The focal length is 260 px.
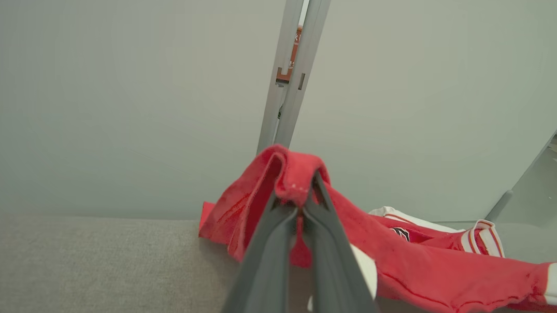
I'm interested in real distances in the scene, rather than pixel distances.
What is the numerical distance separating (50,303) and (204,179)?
1.338ft

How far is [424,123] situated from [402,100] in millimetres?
107

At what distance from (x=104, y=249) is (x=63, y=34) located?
36.5 centimetres

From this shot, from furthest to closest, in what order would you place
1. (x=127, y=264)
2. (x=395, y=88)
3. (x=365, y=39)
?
(x=395, y=88) → (x=365, y=39) → (x=127, y=264)

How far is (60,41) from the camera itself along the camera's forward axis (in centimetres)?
40.7

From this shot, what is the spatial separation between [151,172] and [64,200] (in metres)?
0.19

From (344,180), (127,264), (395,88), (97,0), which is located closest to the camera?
(127,264)

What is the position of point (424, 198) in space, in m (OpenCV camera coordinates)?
(0.467, 0.134, 0.784)

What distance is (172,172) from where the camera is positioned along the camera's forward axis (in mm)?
566

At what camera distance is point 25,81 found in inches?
16.64

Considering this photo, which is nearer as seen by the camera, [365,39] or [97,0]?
[97,0]

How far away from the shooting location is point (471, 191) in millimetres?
818

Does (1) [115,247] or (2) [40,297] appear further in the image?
(1) [115,247]

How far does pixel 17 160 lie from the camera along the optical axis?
1.589 feet

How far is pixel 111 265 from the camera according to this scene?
231mm

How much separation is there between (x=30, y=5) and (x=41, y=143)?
238 millimetres

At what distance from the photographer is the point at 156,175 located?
0.56 m

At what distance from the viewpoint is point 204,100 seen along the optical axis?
1.643 feet

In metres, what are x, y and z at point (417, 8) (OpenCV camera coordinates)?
(0.278, -0.296, 0.487)

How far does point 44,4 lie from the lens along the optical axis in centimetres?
37.9

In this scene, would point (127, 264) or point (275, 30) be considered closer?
point (127, 264)

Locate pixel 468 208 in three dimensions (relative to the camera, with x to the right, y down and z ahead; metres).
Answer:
(0.683, 0.188, 0.865)

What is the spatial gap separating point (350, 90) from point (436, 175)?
0.42m
